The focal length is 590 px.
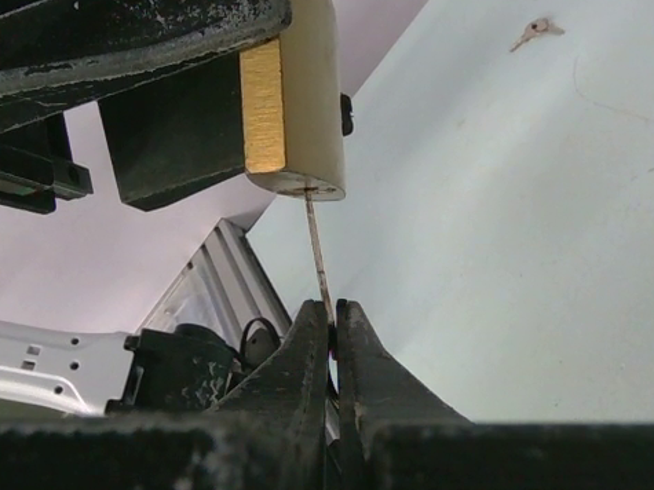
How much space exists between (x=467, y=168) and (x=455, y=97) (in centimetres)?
8.6

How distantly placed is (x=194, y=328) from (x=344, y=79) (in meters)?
0.373

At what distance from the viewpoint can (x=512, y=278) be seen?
0.410 m

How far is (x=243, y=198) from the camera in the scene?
73.6cm

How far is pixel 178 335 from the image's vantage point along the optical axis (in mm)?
434

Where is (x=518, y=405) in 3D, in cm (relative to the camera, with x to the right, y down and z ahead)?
(12.0, 10.1, 36.9)

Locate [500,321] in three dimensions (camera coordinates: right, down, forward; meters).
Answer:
(0.119, 0.052, 0.403)

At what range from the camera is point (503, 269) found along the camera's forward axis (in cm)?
42.0

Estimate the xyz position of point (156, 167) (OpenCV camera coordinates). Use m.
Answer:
(-0.054, -0.025, 0.190)

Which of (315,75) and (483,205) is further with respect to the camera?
(483,205)

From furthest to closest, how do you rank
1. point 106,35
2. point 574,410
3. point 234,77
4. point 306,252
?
point 306,252
point 574,410
point 234,77
point 106,35

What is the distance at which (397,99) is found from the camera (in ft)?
1.951

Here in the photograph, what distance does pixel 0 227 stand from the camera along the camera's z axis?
659mm

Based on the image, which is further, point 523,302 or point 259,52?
point 523,302

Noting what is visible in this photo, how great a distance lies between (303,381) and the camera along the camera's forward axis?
0.091 m

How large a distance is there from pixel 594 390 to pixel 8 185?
1.040 ft

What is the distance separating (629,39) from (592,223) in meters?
0.148

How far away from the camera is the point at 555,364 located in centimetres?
36.3

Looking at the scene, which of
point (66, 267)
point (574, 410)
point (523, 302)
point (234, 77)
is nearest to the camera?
point (234, 77)

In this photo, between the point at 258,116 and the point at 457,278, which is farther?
the point at 457,278

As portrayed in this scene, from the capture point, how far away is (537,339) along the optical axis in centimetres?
37.9

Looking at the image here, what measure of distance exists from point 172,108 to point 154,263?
1.943ft

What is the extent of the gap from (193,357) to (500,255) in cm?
23.4
